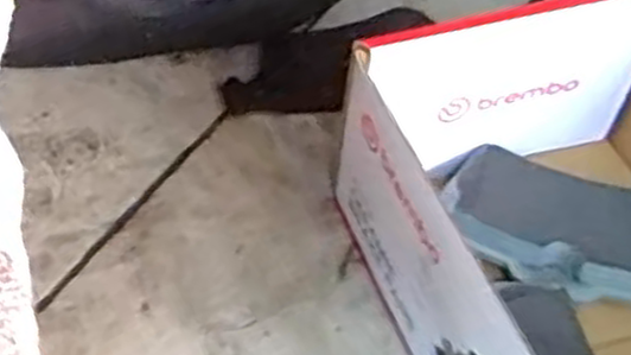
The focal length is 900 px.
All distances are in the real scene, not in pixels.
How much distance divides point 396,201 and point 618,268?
86 millimetres

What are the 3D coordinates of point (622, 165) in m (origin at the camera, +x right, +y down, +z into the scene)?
(0.121, -0.005, 0.374)

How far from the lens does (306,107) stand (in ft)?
1.25

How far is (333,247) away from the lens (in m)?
0.34

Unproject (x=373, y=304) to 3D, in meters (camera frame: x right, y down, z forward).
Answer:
(0.020, 0.044, 0.325)

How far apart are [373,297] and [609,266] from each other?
80 mm

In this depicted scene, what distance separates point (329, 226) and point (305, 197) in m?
0.02

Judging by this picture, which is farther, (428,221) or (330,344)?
(330,344)

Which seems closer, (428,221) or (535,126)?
(428,221)

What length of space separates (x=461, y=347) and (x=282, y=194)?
0.364 feet

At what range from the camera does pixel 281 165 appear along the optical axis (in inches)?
14.21

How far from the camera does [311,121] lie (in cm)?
37.4

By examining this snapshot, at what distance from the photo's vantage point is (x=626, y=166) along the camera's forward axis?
37.2cm

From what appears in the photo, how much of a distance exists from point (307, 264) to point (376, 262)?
0.088ft

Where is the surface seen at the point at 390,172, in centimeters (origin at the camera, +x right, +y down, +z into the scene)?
(2.3, -0.2, 28.3)

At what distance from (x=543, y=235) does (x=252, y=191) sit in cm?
10.8

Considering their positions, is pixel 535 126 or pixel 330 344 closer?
pixel 330 344

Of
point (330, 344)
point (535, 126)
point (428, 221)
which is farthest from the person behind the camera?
point (535, 126)

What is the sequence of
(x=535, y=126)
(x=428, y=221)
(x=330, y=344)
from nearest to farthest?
(x=428, y=221)
(x=330, y=344)
(x=535, y=126)

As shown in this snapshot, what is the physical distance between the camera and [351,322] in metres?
0.32

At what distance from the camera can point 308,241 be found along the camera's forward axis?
0.34 m

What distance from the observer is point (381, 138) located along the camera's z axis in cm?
28.3

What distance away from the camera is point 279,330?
315mm
